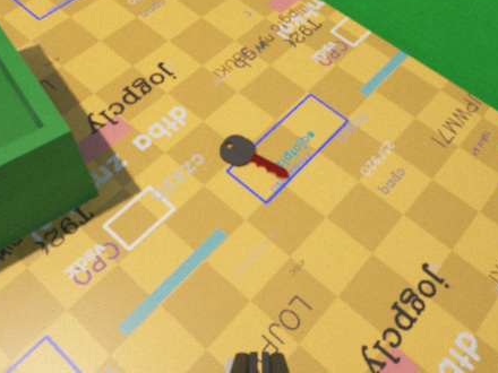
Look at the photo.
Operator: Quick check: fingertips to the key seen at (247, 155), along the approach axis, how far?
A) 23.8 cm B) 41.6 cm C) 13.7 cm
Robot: C) 13.7 cm
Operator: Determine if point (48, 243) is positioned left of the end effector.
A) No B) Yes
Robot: B) Yes
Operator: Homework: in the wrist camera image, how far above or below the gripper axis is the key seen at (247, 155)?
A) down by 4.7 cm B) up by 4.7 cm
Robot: B) up by 4.7 cm
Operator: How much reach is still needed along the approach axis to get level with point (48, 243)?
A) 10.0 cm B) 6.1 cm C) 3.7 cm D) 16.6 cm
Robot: A) 10.0 cm
